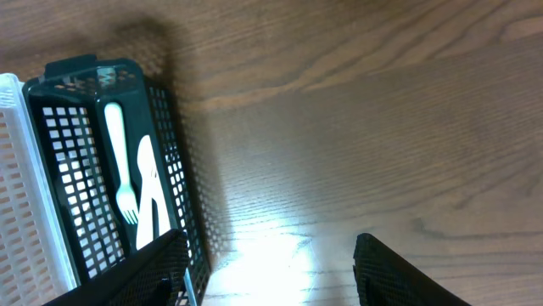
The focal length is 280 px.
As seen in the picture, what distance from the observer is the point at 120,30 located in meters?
0.338

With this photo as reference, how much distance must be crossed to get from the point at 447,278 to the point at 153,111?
1.304ft

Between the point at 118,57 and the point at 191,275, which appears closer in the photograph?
the point at 191,275

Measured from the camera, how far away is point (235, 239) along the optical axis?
36.1cm

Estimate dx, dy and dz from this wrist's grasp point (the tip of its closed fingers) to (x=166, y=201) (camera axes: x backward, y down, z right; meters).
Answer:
(-0.182, 0.015, -0.103)

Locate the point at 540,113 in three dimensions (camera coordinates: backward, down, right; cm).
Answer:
(-30.4, -4.3, 30.3)

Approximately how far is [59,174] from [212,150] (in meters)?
0.163

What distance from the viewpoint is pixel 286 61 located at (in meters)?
0.324

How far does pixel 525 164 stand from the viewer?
313 mm

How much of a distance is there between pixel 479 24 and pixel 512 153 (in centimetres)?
15.0

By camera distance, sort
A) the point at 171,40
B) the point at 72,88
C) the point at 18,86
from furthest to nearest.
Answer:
the point at 171,40 > the point at 72,88 > the point at 18,86

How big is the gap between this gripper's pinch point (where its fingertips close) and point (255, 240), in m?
0.276

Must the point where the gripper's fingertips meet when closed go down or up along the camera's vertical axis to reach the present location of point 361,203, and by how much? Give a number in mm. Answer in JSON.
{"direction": "down", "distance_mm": 29}

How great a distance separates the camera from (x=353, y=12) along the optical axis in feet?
1.016

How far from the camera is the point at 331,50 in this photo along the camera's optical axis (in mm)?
318

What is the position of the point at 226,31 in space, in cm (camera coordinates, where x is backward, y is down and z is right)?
(-32.6, -14.2, -5.1)

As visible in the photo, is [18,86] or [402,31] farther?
[402,31]

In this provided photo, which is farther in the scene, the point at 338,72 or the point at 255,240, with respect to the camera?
the point at 255,240

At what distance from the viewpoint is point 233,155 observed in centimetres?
34.6

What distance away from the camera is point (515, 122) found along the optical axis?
30.8cm

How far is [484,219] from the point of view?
326 millimetres

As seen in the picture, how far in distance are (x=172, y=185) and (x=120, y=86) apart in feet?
0.444

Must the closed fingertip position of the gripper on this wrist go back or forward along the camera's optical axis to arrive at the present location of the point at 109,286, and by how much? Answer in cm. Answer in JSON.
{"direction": "back", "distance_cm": 3.9}

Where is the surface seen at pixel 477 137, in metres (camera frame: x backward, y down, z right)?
(-0.315, -0.017, 0.240)

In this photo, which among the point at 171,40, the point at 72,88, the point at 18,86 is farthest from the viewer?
the point at 171,40

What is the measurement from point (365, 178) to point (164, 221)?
0.258 meters

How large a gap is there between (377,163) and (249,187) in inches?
6.23
